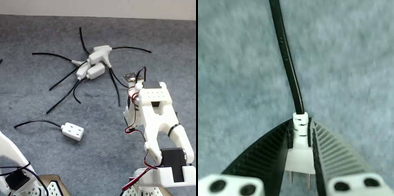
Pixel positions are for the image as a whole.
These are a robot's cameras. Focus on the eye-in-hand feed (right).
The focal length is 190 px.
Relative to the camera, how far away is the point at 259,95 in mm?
129

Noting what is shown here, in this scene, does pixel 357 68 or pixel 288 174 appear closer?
pixel 357 68

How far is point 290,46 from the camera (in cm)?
11.0

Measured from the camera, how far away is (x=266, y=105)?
5.22 inches

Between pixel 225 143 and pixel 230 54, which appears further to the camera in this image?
pixel 225 143

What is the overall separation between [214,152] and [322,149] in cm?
9.6

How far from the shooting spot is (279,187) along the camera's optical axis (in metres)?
0.100

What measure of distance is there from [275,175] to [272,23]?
0.274ft

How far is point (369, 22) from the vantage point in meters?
0.103

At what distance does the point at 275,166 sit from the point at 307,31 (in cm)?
7.5

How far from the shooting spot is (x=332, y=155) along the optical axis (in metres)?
0.094

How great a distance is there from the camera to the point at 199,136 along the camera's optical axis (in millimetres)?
145

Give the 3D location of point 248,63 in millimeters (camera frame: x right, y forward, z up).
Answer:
(-30, 120, 22)

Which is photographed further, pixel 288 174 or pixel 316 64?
pixel 288 174

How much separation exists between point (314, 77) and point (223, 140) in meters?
0.086

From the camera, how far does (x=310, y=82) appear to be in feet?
0.393

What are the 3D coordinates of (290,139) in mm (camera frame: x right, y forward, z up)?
(-3, 123, -28)

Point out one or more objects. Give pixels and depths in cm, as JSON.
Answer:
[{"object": "two-prong plug", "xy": [299, 158], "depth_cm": 13.6}]
